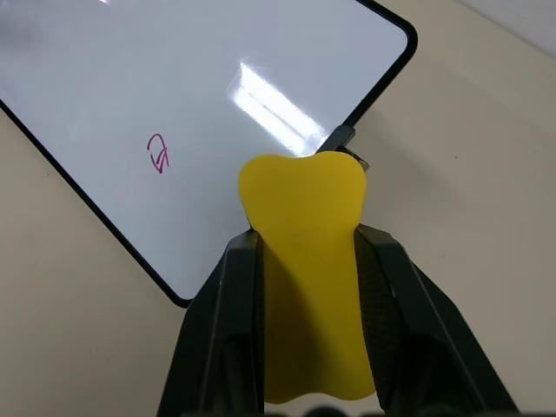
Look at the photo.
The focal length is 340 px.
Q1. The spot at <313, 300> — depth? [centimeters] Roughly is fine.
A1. Around 9cm.

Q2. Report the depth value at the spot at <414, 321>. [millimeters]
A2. Approximately 62mm.

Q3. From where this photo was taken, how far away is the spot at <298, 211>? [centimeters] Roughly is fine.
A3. It's about 9cm away.

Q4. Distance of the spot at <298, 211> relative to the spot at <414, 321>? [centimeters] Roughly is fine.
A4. Just about 4cm.

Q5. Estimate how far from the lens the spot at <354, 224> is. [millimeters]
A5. Maybe 96mm.

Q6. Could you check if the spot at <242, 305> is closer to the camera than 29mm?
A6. No

